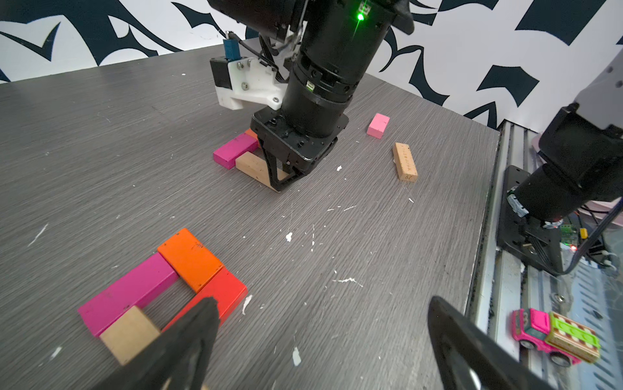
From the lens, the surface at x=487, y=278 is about 25.5 centimeters away.
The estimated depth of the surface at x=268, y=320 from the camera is 19.5 centimeters.
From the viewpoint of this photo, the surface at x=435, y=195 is 33.7 centimeters away.
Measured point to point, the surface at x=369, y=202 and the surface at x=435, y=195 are 11.4 centimeters apart.
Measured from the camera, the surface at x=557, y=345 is 19.4 centimeters away.
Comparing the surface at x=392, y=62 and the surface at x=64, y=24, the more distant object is the surface at x=392, y=62.
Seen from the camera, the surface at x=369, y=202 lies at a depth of 30.6 centimeters.
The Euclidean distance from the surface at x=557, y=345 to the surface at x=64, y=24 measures 80.4 centimeters.
